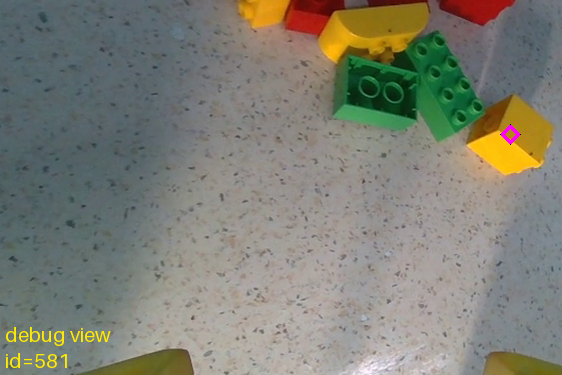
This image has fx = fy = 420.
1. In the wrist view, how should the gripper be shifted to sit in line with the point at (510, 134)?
Right: 10.8cm; up: 0.4cm
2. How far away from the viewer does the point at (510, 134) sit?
Approximately 26.0cm
